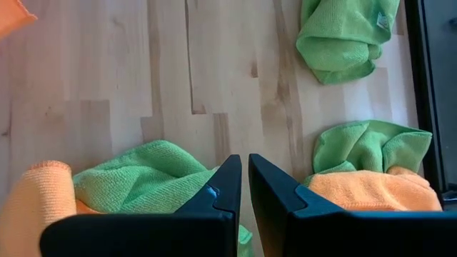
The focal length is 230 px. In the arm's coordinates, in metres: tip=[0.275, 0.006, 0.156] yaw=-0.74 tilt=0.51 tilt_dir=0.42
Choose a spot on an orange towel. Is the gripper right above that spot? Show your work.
Orange towel: pixel (364, 190)
Spot straight below the gripper: (205, 157)
Offset right in the picture: about 0.172 m
Offset up in the picture: about -0.035 m
Picture right, in the arm's axes = (cos(yaw), sin(yaw)) = (cos(-0.74), sin(-0.74)) = (0.738, -0.674)
Picture up, in the arm's axes = (-sin(yaw), cos(yaw)) = (0.674, 0.738)
Move = offset right * picture right + offset up * picture up = 0.172 * (0.738, -0.674) + (-0.035) * (0.674, 0.738) = (0.103, -0.142) m
Goal = tip + move = (0.275, 0.006) + (0.103, -0.142) = (0.378, -0.136) m
Length of the move = sqrt(0.103^2 + (-0.142)^2) = 0.175 m
Lined up (within 0.02 m)? 0.175 >= 0.02, so no
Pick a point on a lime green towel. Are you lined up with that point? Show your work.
Lime green towel: pixel (372, 145)
Spot straight below the gripper: (205, 157)
Offset right in the picture: about 0.227 m
Offset up in the picture: about 0.015 m
Picture right, in the arm's axes = (cos(yaw), sin(yaw)) = (cos(-0.74), sin(-0.74)) = (0.738, -0.674)
Picture up, in the arm's axes = (-sin(yaw), cos(yaw)) = (0.674, 0.738)
Move = offset right * picture right + offset up * picture up = 0.227 * (0.738, -0.674) + 0.015 * (0.674, 0.738) = (0.178, -0.142) m
Goal = tip + move = (0.275, 0.006) + (0.178, -0.142) = (0.453, -0.136) m
Length of the move = sqrt(0.178^2 + (-0.142)^2) = 0.228 m
Lined up (within 0.02 m)? 0.228 >= 0.02, so no
